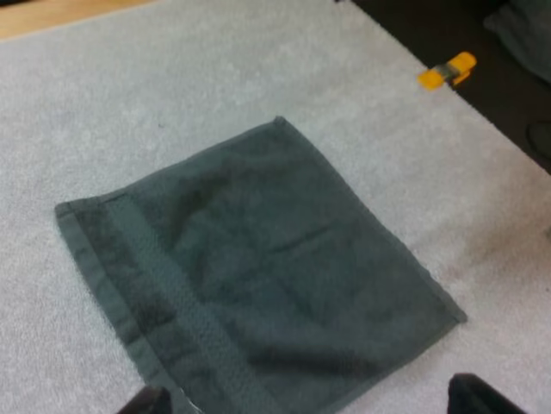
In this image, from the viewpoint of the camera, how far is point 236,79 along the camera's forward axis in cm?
61.3

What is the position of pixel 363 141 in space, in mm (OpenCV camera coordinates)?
(88, -87, 606)

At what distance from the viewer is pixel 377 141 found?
0.61m

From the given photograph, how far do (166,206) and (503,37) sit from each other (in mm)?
1048

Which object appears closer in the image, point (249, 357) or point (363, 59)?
point (249, 357)

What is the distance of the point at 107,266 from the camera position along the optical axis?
1.455ft

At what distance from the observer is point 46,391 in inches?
14.93

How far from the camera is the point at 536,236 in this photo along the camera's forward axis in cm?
58.4

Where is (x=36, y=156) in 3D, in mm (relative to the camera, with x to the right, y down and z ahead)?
(-232, -55, 489)

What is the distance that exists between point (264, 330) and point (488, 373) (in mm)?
206

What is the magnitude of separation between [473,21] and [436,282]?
0.89 meters

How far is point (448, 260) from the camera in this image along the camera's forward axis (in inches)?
21.08

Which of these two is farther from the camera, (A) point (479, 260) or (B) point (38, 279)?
(A) point (479, 260)

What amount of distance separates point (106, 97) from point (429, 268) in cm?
37.4

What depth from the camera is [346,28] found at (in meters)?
0.72

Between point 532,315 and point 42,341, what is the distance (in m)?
0.44

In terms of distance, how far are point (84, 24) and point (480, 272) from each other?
0.51 metres

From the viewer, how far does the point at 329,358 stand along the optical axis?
44.3cm

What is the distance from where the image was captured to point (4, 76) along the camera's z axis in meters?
0.53

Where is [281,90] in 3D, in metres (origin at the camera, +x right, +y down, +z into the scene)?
(-0.008, -0.148, 0.620)
